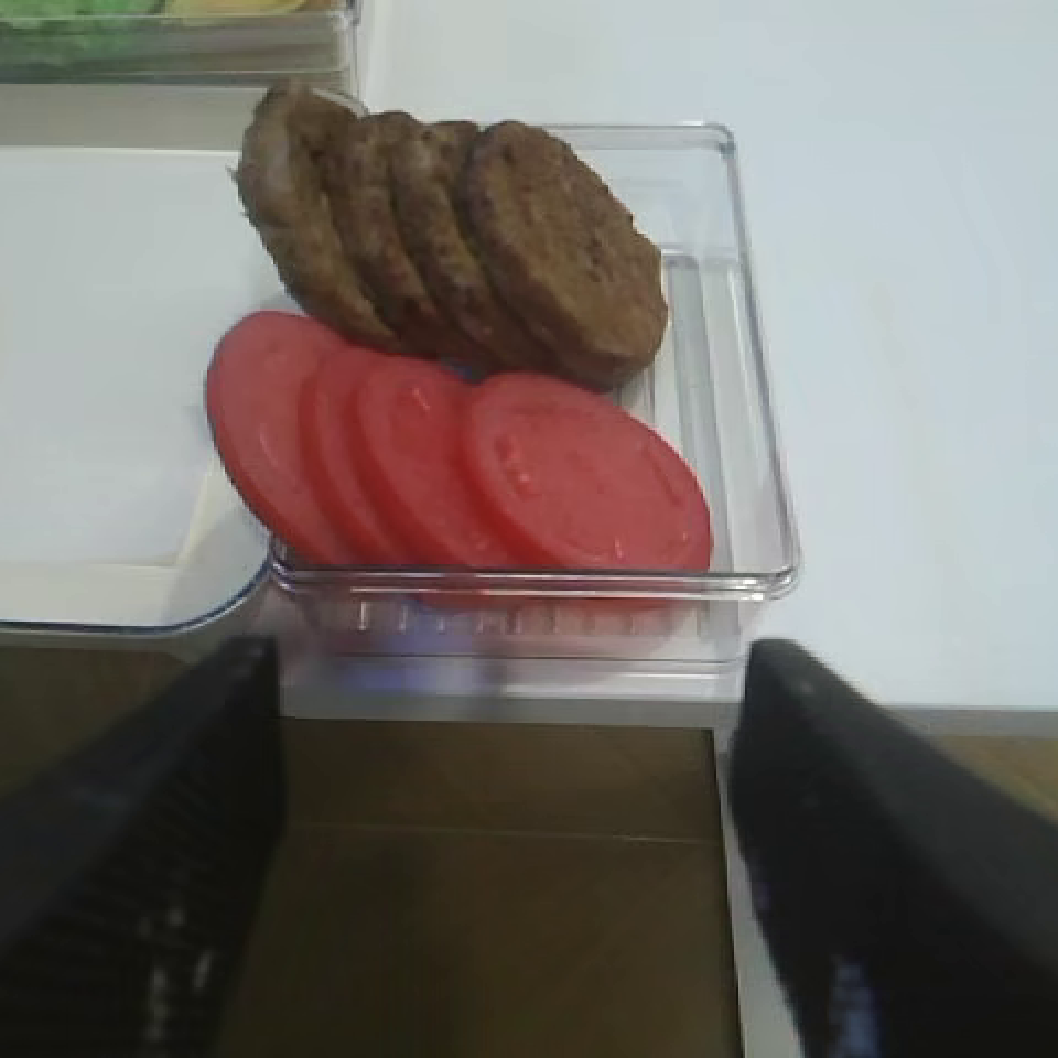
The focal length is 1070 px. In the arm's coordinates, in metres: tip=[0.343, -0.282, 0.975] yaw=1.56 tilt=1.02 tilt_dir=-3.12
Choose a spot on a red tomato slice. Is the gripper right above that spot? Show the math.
Red tomato slice: at (583, 490)
Where the gripper would land: (543, 1018)
Offset right in the image ≈ 0.015 m
Offset up in the image ≈ 0.131 m
Image right, in the arm's axes = (cos(yaw), sin(yaw)) = (cos(1.56), sin(1.56)) = (0.011, 1.000)
Image up, in the arm's axes = (-sin(yaw), cos(yaw)) = (-1.000, 0.011)
Move = offset right × image right + offset up × image up = 0.015 × (0.011, 1.000) + 0.131 × (-1.000, 0.011) = (-0.131, 0.016) m
Goal = tip + move = (0.343, -0.282) + (-0.131, 0.016) = (0.212, -0.266) m
Distance to move = √((-0.131)² + 0.016²) = 0.132 m
Lined up (within 0.02 m)? 0.132 ≥ 0.02, so no
